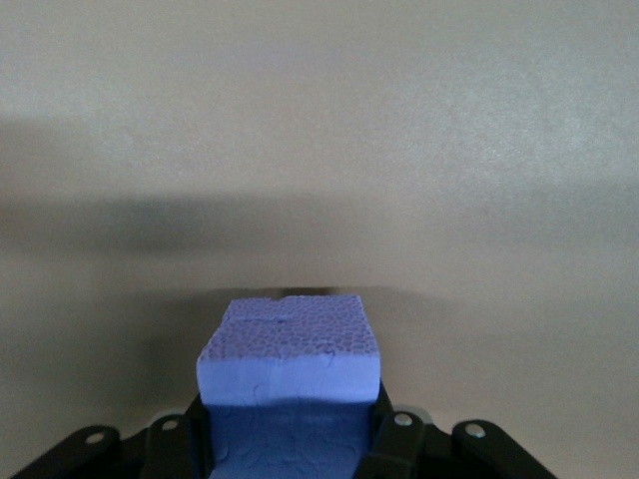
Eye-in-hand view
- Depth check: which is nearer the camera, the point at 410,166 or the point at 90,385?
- I'd say the point at 410,166.
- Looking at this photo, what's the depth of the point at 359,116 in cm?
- It's about 18.6 cm away.
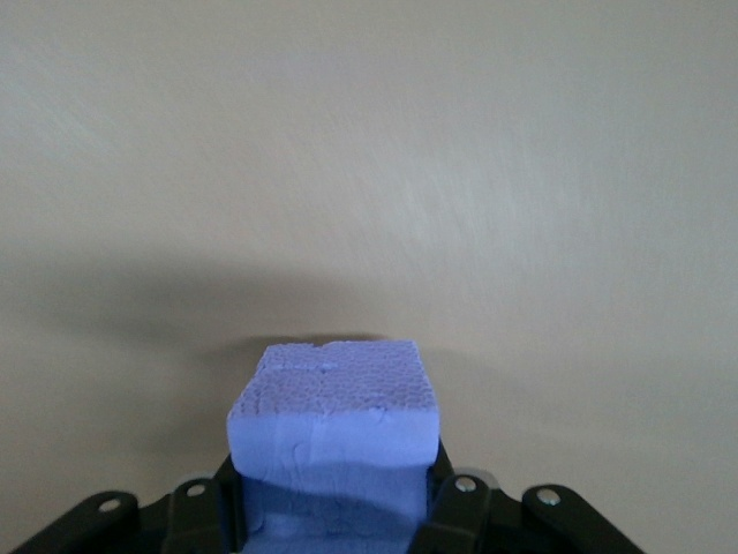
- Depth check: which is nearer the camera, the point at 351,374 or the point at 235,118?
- I'd say the point at 351,374.
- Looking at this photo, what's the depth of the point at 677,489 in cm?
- It's about 21.8 cm away.
